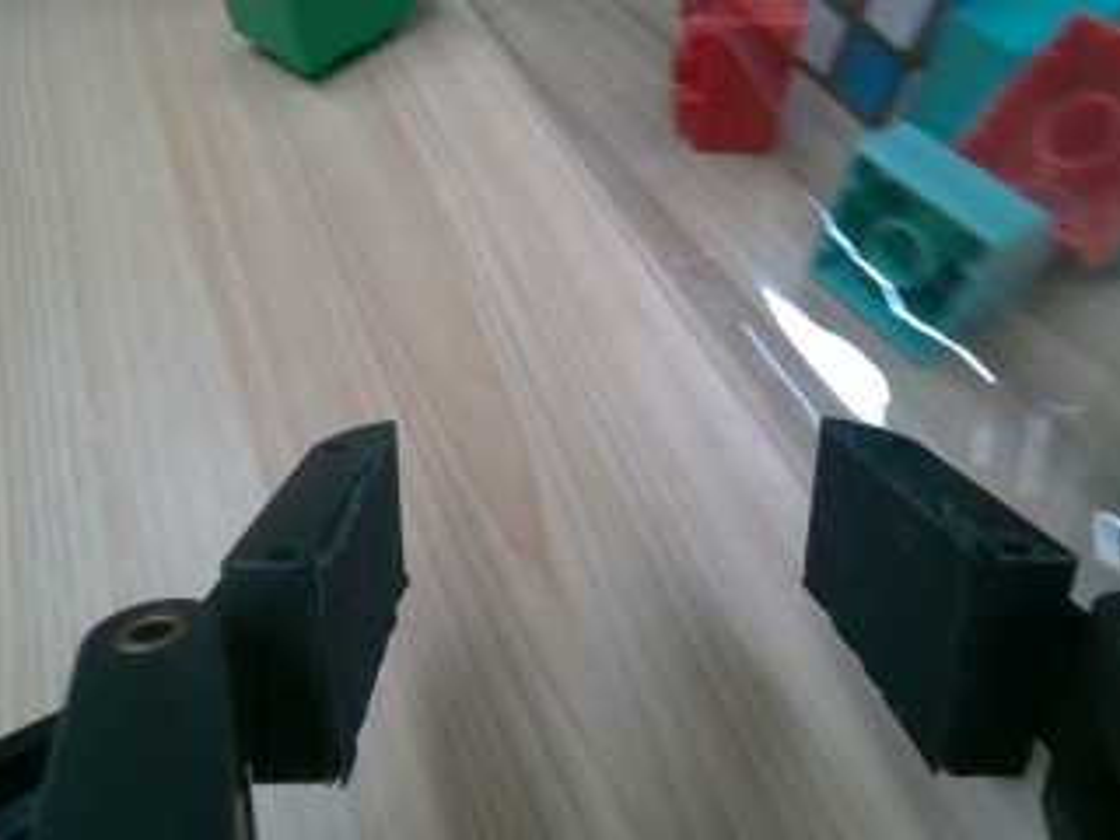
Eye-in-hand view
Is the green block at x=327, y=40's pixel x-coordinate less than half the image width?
yes

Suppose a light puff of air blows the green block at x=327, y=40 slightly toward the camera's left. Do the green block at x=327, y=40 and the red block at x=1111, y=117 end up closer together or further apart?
further apart

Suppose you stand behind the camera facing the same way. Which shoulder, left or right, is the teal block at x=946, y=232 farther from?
left

